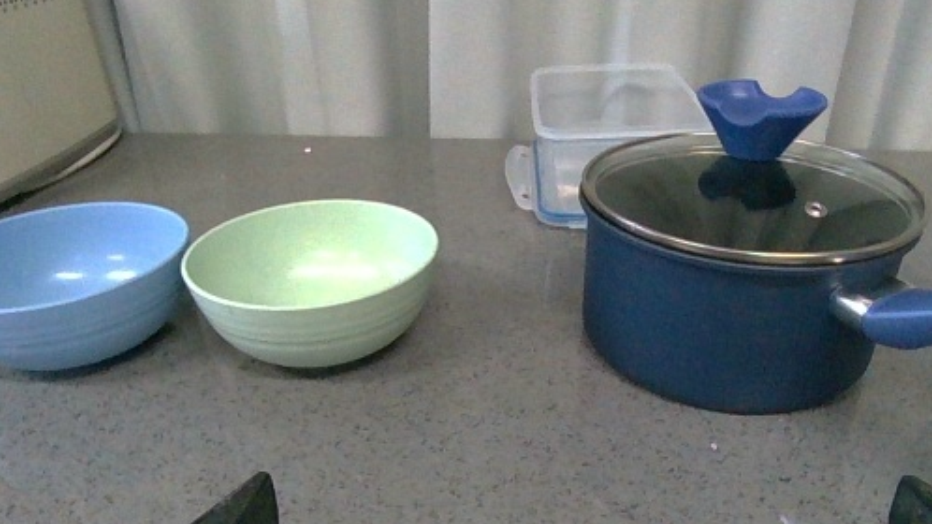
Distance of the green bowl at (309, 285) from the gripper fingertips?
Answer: Close to 15.0 in.
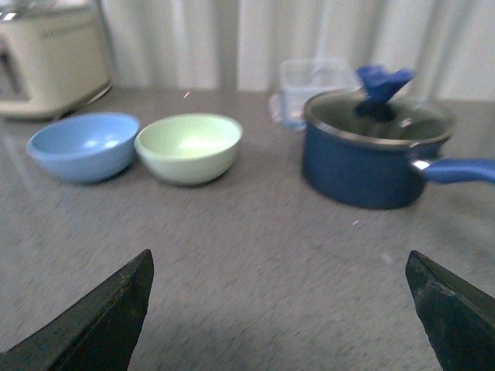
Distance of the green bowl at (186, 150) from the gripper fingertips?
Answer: Close to 14.9 in.
